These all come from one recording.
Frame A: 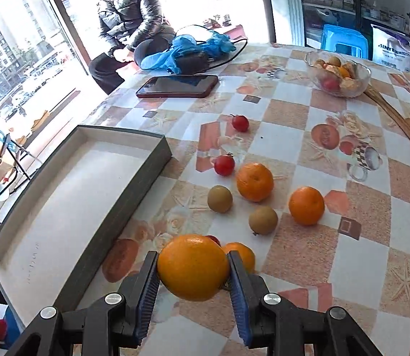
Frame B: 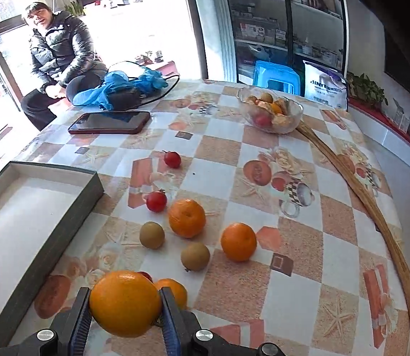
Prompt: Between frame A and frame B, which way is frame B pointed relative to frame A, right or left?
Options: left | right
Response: right

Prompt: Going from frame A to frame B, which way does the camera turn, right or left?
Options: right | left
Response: right

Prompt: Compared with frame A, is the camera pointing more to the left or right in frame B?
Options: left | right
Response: right

